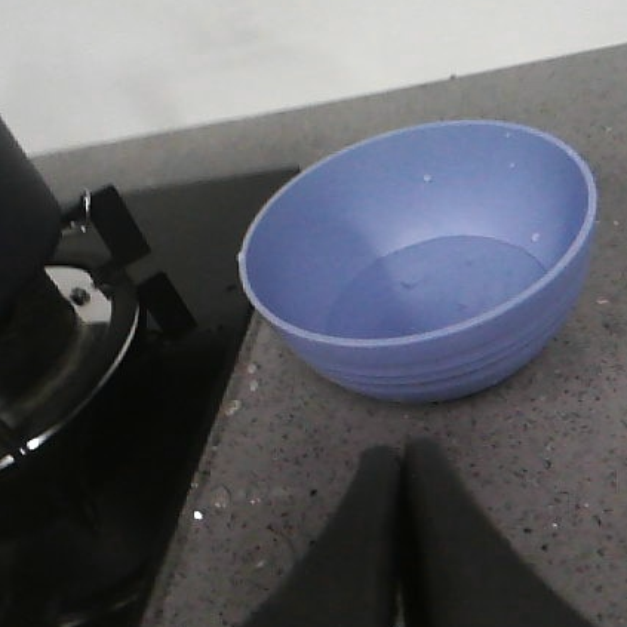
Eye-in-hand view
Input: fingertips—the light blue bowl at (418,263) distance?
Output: approx. 24.6 cm
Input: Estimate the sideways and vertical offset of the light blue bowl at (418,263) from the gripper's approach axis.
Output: 0.9 cm right, 3.8 cm down
